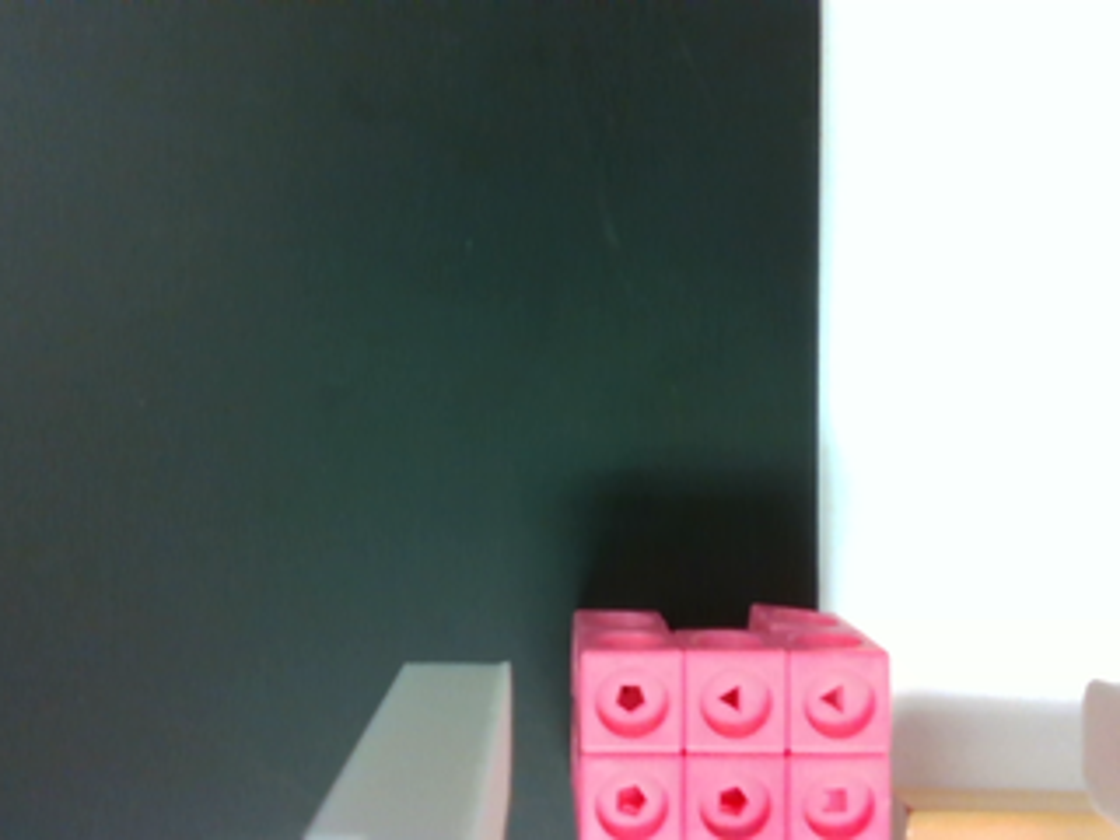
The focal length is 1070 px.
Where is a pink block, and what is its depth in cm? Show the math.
Position in the image: (733, 666)
Edges: (731, 631), (731, 750)
Apparent size = 750 − 631 = 119 px
Actual size ≈ 2.3 cm
Distance from the camera = focal length × actual size ÷ apparent size = 1070 × 2.3 ÷ 119 = 20.7 cm
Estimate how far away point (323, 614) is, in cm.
24.2
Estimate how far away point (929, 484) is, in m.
0.245
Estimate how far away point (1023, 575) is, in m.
0.247
